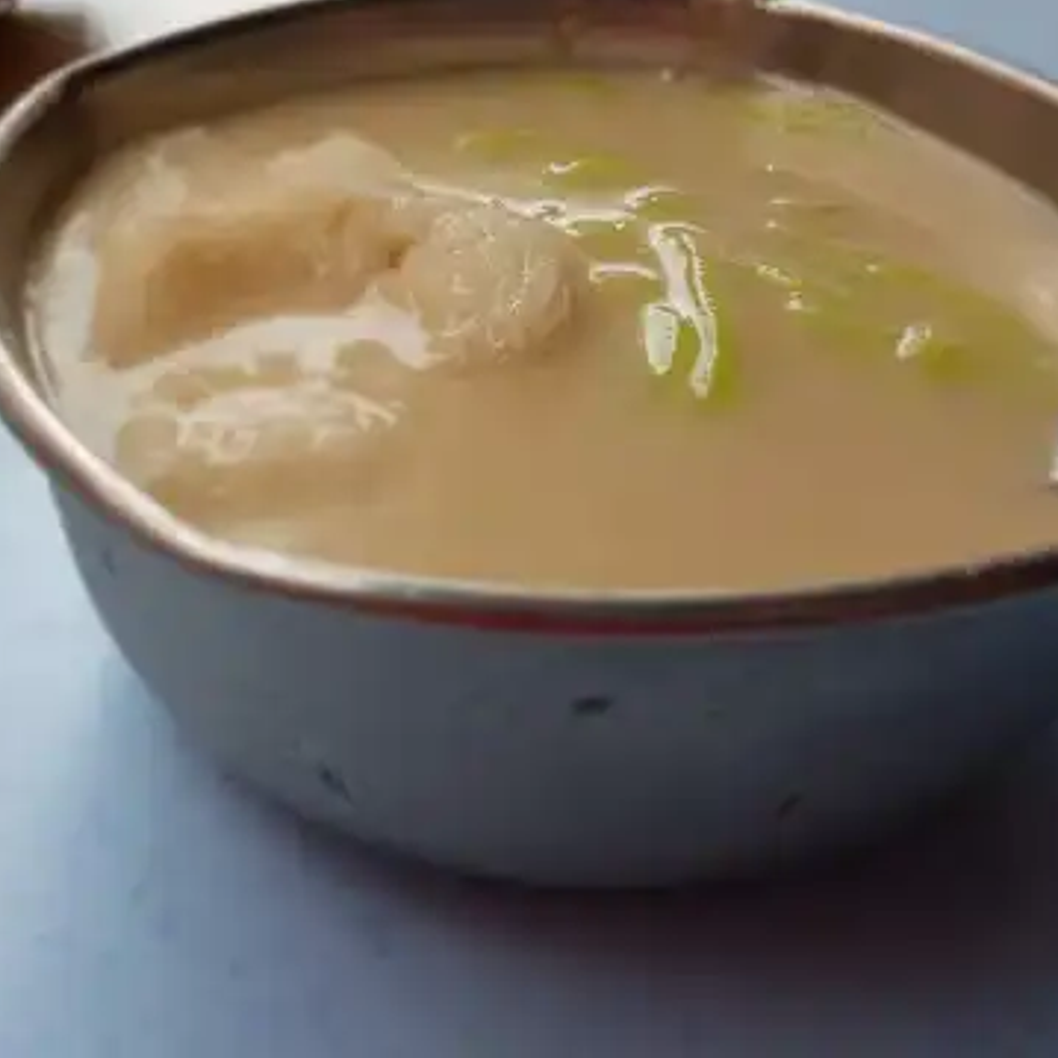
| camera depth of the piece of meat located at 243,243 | 13.3 in |
